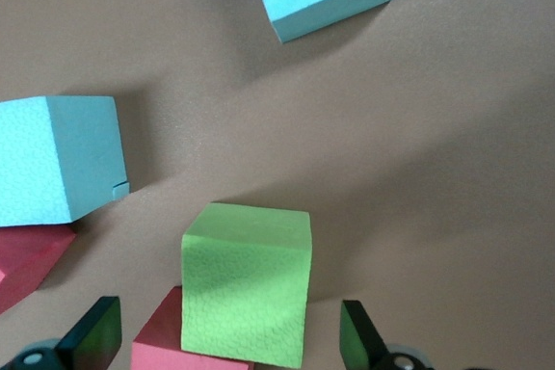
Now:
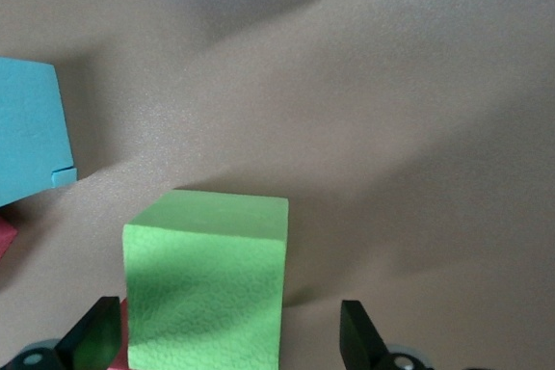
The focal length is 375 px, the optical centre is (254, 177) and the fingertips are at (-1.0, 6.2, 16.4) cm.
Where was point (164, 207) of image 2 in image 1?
[210, 220]
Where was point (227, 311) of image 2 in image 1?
[263, 304]
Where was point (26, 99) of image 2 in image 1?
[95, 128]
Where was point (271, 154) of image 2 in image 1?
[295, 174]
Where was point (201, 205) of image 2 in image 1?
[239, 218]
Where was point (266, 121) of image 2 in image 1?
[292, 147]
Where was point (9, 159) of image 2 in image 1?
[85, 179]
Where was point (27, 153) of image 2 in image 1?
[97, 173]
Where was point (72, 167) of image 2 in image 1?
[126, 181]
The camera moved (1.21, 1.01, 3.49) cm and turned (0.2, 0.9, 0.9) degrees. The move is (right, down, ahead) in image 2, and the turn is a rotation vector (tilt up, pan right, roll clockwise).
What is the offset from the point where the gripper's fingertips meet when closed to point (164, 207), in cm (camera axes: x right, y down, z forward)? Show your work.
Same point in image 1: (210, 220)
Lens distortion: small
Without the rotation = (210, 220) rotated by (-0.2, -0.9, -0.9) degrees = (205, 222)
Parallax in x = 205 − 164 = 41 px
Pixels from centre = 205 − 254 = -49 px
Depth = (focal length × move right − pixels from centre × move ahead) ÷ parallax = (375 × 1.21 − (-49) × 3.49) ÷ 41 = (453.75 − (-171.01)) ÷ 41 = 624.76 ÷ 41 = 15.2 cm
Right of the camera = (x − centre x) × depth ÷ focal length = (164 − 254) × 15.2 ÷ 375 = -3.6 cm
Down from the camera = (y − centre y) × depth ÷ focal length = (207 − 177) × 15.2 ÷ 375 = 1.2 cm
From the fingertips = (right, down, depth) − fingertips = (-3.6, 1.2, 15.2) − (-1.0, 6.2, 16.4) = (-2.6, -5.0, -1.2) cm
Is that point where the fingertips would close? no
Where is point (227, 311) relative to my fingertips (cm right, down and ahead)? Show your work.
Same point in image 1: (263, 304)
Lens distortion: small
Without the rotation = (263, 304) rotated by (-0.2, -0.9, -0.9) degrees = (259, 305)
Parallax in x = 259 − 227 = 32 px
Pixels from centre = 259 − 254 = 5 px
Depth = (focal length × move right − pixels from centre × move ahead) ÷ parallax = (375 × 1.21 − 5 × 3.49) ÷ 32 = (453.75 − 17.45) ÷ 32 = 436.3 ÷ 32 = 13.6 cm
Right of the camera = (x − centre x) × depth ÷ focal length = (227 − 254) × 13.6 ÷ 375 = -1.0 cm
Down from the camera = (y − centre y) × depth ÷ focal length = (311 − 177) × 13.6 ÷ 375 = 4.9 cm
From the fingertips = (right, down, depth) − fingertips = (-1.0, 4.9, 13.6) − (-1.0, 6.2, 16.4) = (0.0, -1.3, -2.8) cm
Is that point where the fingertips would close? maybe
